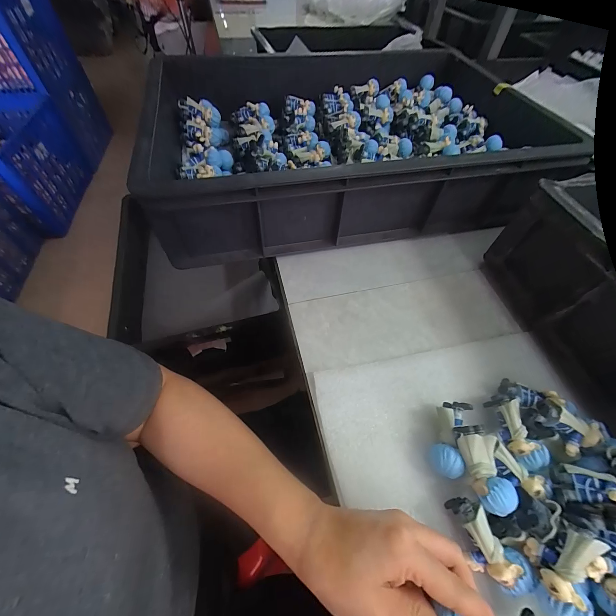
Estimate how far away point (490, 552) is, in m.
0.20
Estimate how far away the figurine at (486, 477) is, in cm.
22.4
